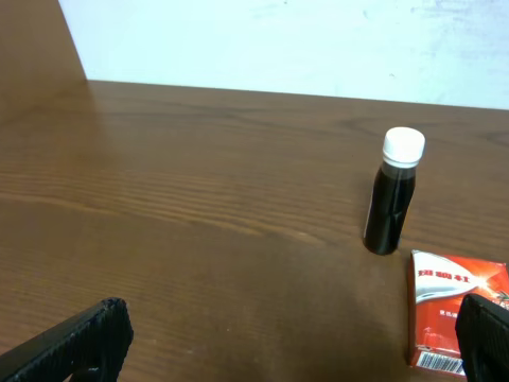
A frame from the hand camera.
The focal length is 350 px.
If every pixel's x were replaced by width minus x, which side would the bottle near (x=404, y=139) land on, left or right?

left

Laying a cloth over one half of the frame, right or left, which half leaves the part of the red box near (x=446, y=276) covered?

right

